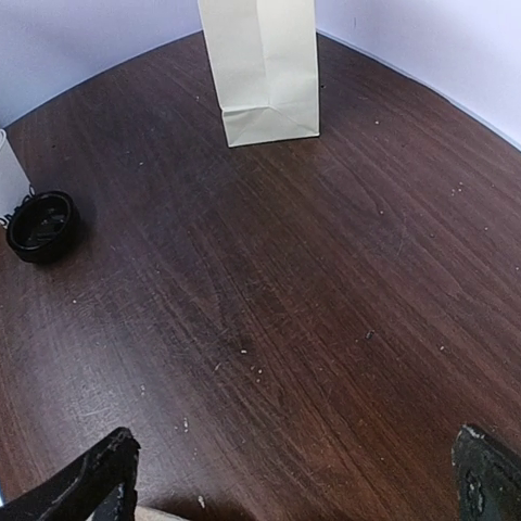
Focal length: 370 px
Operator: Please say whether the black lid at column 42, row 228 lies to the right of the robot's hand. Reply YES or NO.
Robot: NO
Operator: Where is the cream paper bag at column 259, row 40 vertically relative to where my hand is pointing, in the wrist camera image?
Robot: 156 mm up
Operator: Lateral shift needed to align the end effector with the cream paper bag at column 259, row 40?
Robot: 34 mm left
